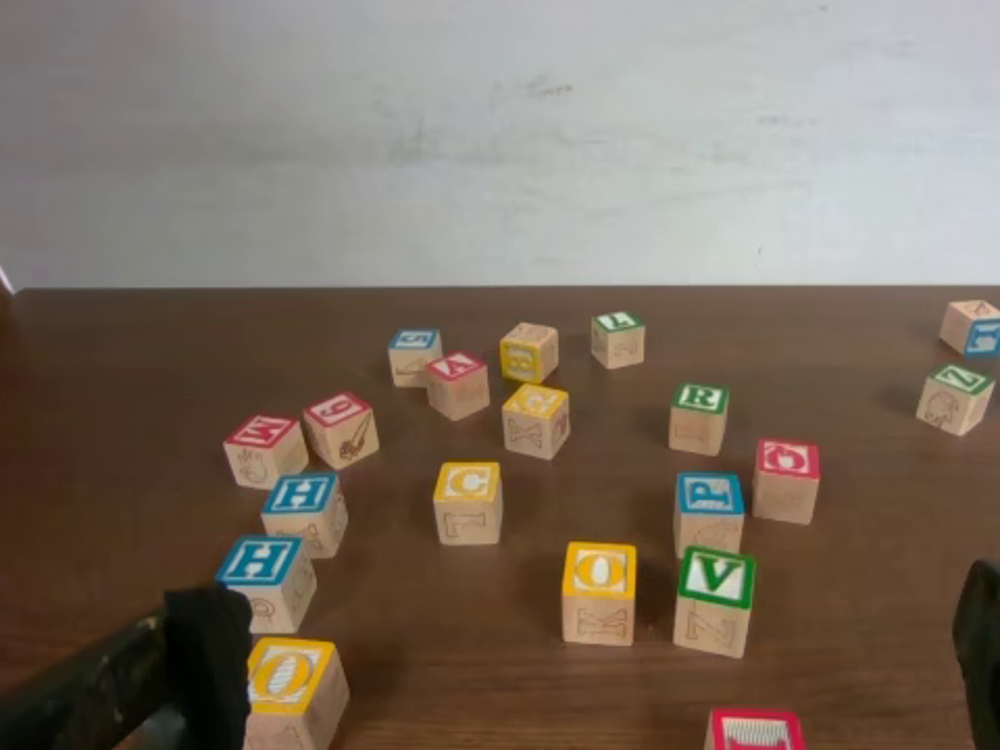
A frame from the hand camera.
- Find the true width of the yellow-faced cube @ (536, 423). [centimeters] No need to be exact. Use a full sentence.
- The yellow-faced cube @ (536, 423) is approximately 4 cm in width.
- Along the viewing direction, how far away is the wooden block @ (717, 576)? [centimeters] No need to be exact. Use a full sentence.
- Along the camera's viewing axis, the wooden block @ (717, 576) is 28 cm out.
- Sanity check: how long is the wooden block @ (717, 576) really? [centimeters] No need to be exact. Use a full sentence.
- Measured end to end, the wooden block @ (717, 576) is approximately 4 cm.
